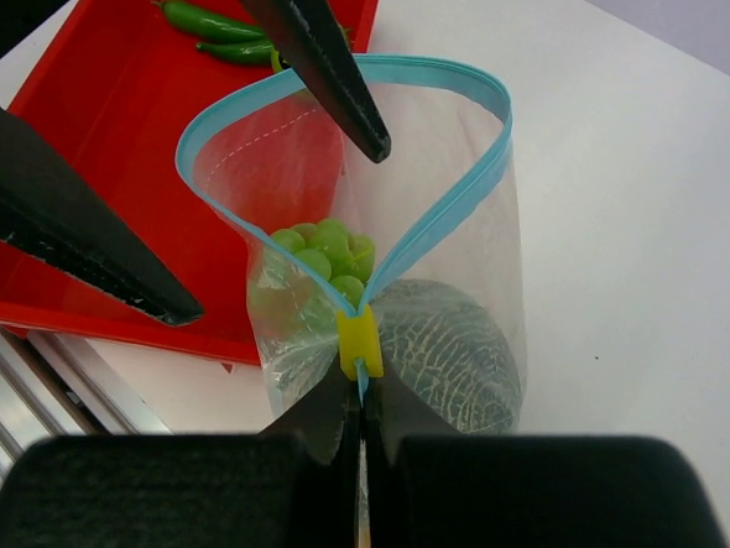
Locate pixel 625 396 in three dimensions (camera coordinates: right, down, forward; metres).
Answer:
(0.218, 0.103, 0.399)

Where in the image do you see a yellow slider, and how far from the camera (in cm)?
(360, 342), 11.3 cm

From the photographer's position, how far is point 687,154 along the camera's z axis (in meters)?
0.520

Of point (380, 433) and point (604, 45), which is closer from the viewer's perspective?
point (380, 433)

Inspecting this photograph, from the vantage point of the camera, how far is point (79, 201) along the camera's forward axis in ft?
0.342

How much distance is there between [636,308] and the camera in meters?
0.436

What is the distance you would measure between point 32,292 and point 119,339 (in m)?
0.154

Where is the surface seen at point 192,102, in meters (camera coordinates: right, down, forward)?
(-0.187, -0.186, 0.527)

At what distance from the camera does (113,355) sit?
0.402m

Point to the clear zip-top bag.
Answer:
(462, 233)

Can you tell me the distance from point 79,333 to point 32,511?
349 millimetres

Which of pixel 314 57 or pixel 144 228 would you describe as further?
pixel 144 228

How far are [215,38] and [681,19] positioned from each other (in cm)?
54.3

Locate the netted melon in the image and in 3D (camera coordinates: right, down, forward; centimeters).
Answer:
[443, 356], at (3.3, 3.5, 20.1)

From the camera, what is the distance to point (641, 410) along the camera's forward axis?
394 millimetres

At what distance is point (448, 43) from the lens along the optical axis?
0.586 meters

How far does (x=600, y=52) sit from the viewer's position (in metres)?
0.588

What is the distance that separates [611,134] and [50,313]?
0.556m

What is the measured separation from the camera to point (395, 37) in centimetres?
58.8

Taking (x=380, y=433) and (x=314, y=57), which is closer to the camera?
(x=380, y=433)
